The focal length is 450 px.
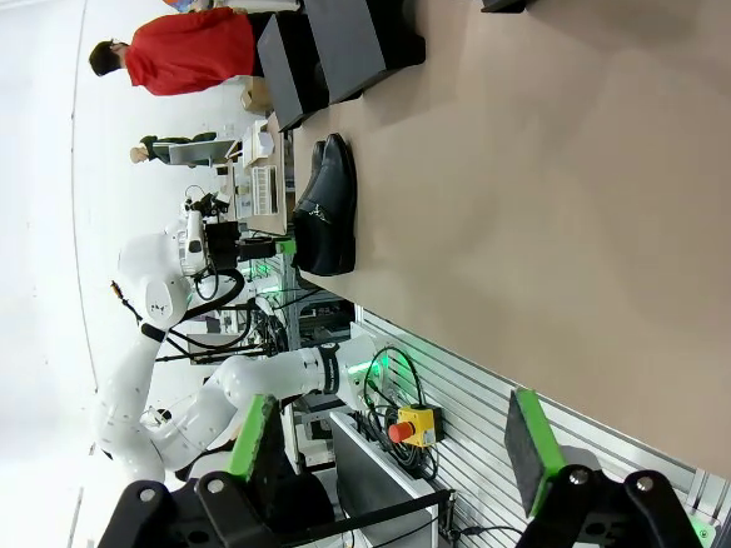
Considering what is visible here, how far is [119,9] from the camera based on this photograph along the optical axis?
4516 mm

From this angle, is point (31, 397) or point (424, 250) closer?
point (424, 250)

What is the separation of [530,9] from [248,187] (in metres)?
2.66

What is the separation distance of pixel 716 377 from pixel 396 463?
35.18 inches

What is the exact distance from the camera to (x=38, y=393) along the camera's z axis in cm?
435.4

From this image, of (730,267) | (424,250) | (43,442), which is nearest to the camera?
(730,267)

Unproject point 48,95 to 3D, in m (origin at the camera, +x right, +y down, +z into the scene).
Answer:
(-3.860, -2.177, 4.268)

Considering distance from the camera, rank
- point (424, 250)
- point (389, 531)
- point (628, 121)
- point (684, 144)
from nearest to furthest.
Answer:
point (684, 144) → point (628, 121) → point (424, 250) → point (389, 531)

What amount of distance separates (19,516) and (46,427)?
1.84 metres

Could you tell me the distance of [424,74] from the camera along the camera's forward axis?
1.905ft

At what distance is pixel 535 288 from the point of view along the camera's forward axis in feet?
1.43

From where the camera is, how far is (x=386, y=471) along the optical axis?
1.03m

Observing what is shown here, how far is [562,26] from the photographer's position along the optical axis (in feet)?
1.16

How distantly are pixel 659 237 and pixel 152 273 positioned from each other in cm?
78.0

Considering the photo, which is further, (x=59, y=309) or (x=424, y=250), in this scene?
(x=59, y=309)

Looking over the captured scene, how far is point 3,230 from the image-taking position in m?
4.15

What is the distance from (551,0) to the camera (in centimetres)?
35.6

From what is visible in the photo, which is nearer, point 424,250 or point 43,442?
point 424,250

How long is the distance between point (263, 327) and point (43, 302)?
364.2 centimetres

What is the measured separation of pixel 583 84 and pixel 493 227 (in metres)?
0.19

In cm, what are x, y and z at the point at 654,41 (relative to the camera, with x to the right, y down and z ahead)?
(22.1, -18.2, 26.9)

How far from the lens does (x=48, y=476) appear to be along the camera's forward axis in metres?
3.45

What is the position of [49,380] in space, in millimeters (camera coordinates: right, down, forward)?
(-3799, 1252, 4423)
